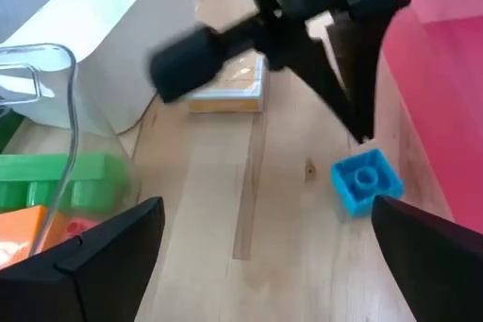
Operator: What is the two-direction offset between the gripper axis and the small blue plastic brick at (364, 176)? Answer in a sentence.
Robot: To line the gripper up with the small blue plastic brick at (364, 176) in its own frame, it should move 2.6 inches right and 0.9 inches down.
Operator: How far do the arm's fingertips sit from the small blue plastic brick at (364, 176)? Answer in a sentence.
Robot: The fingertips are 4.1 inches from the small blue plastic brick at (364, 176).
